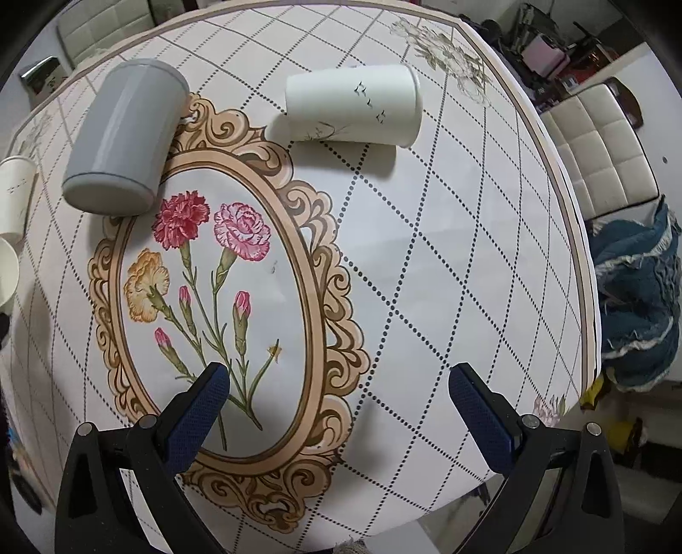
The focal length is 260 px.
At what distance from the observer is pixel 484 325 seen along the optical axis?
0.652ft

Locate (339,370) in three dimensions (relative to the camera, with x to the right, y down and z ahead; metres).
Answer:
(0.000, 0.056, 0.175)

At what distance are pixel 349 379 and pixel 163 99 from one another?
0.24 m

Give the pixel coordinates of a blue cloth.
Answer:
[640,307]

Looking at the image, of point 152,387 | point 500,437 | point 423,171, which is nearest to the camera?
point 500,437

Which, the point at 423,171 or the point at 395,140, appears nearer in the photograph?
the point at 395,140

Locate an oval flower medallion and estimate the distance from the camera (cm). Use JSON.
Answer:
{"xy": [204, 272], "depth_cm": 16.3}

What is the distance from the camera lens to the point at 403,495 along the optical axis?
0.581 feet

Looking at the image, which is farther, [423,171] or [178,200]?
[423,171]

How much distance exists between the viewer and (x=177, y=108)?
0.13 meters

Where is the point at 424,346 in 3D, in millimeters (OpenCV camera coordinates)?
(64, 43, 187)

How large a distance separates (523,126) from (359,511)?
47.7 centimetres

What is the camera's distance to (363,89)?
0.424 ft

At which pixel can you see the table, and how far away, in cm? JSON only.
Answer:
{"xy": [426, 255], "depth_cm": 19.2}

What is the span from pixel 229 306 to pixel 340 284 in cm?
7.6

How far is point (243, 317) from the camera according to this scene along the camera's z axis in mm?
167

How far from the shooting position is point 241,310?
167 millimetres

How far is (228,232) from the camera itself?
16.8 cm

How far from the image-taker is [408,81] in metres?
0.12

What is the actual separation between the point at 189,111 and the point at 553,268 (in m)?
0.40
